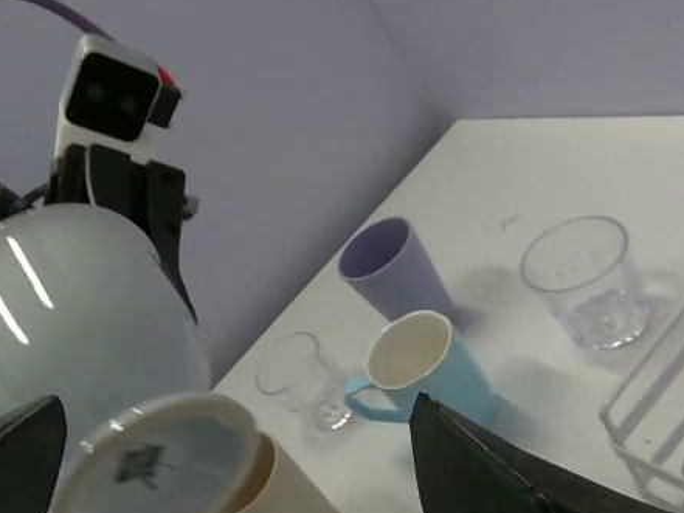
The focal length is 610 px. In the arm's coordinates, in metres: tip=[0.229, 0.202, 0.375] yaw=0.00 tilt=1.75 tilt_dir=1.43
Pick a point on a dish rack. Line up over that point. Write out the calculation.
Dish rack: pixel (670, 419)
Going straight down, the gripper lands: below the picture
Gap right in the picture ≈ 0.106 m
Gap up in the picture ≈ 0.216 m
Picture right, in the arm's axes = (cos(yaw), sin(yaw)) = (cos(0.00), sin(0.00)) = (1.000, 0.000)
Picture up, in the arm's axes = (-sin(yaw), cos(yaw)) = (0.000, 1.000)
Move = gap right × picture right + gap up × picture up = 0.106 × (1.000, 0.000) + 0.216 × (0.000, 1.000) = (0.106, 0.216) m
New position = tip + move = (0.229, 0.202) + (0.106, 0.216) = (0.335, 0.418) m
Length of the move = √(0.106² + 0.216²) = 0.241 m
Lined up before moving (within 0.02 m)? 0.241 ≥ 0.02, so no
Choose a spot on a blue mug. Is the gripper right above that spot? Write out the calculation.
Blue mug: pixel (419, 354)
Going straight down, the gripper lands: below the picture
Gap right in the picture ≈ -0.037 m
Gap up in the picture ≈ 0.323 m
Picture right, in the arm's axes = (cos(yaw), sin(yaw)) = (cos(0.00), sin(0.00)) = (1.000, 0.000)
Picture up, in the arm's axes = (-sin(yaw), cos(yaw)) = (0.000, 1.000)
Move = gap right × picture right + gap up × picture up = -0.037 × (1.000, 0.000) + 0.323 × (0.000, 1.000) = (-0.037, 0.323) m
New position = tip + move = (0.229, 0.202) + (-0.037, 0.323) = (0.192, 0.525) m
Length of the move = √((-0.037)² + 0.323²) = 0.325 m
Lined up (within 0.02 m)? 0.325 ≥ 0.02, so no
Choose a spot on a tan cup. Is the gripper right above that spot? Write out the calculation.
Tan cup: pixel (278, 507)
Going straight down, the gripper lands: below the picture
Gap right in the picture ≈ -0.185 m
Gap up in the picture ≈ 0.211 m
Picture right, in the arm's axes = (cos(yaw), sin(yaw)) = (cos(0.00), sin(0.00)) = (1.000, 0.000)
Picture up, in the arm's axes = (-sin(yaw), cos(yaw)) = (0.000, 1.000)
Move = gap right × picture right + gap up × picture up = -0.185 × (1.000, 0.000) + 0.211 × (0.000, 1.000) = (-0.185, 0.211) m
New position = tip + move = (0.229, 0.202) + (-0.185, 0.211) = (0.044, 0.413) m
Length of the move = √((-0.185)² + 0.211²) = 0.281 m
Lined up (within 0.02 m)? 0.281 ≥ 0.02, so no
